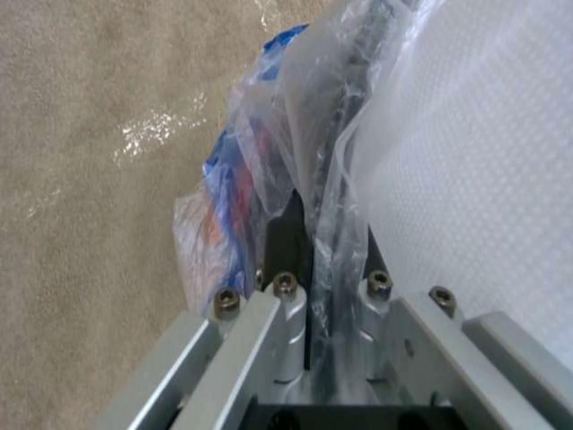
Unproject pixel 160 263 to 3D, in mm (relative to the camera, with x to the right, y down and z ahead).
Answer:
(-181, 53, 424)

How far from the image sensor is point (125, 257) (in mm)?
406

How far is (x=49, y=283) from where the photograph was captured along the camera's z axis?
37.1 centimetres

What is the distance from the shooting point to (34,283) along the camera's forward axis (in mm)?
365

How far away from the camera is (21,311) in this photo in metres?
0.358

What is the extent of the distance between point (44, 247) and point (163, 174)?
0.160m

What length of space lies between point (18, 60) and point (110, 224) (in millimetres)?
190

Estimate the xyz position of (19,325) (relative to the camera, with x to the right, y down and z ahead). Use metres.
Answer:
(-0.325, 0.102, 0.357)

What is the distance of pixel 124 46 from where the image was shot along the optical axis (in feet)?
1.400

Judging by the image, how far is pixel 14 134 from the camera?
36.7 cm

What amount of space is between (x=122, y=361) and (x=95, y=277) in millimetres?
93

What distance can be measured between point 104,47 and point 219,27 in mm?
174

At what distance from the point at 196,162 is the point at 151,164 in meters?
0.063

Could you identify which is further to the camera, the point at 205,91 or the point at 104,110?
the point at 205,91

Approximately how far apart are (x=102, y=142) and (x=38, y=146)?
7.2 centimetres

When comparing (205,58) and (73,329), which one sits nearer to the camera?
(73,329)

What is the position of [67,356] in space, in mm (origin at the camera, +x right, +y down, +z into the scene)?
(-278, 136, 372)

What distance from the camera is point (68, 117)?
0.391 metres

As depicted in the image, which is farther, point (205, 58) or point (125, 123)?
point (205, 58)

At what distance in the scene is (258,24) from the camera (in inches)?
20.41

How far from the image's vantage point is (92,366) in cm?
38.2
